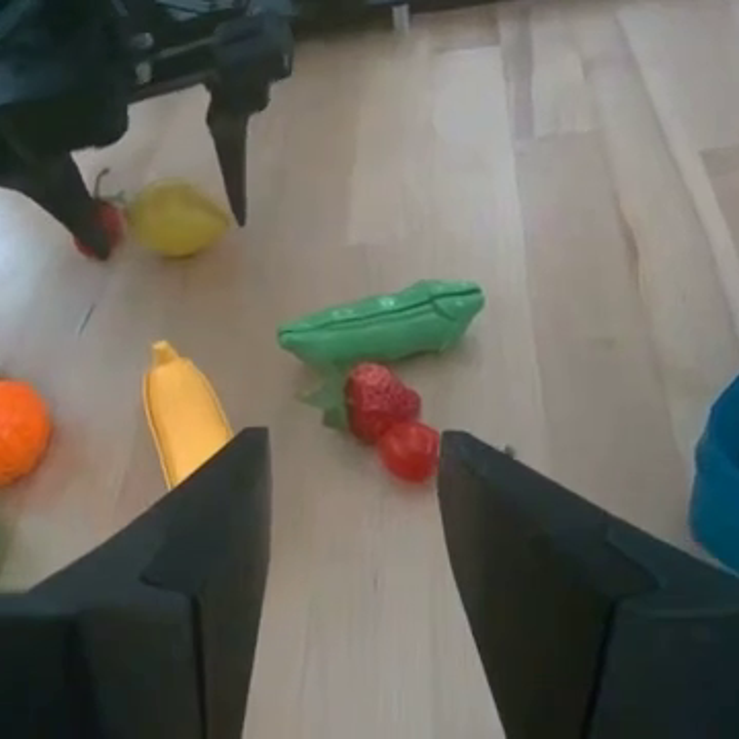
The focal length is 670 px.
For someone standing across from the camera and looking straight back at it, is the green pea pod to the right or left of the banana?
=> Left
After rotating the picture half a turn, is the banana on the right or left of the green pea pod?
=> Right
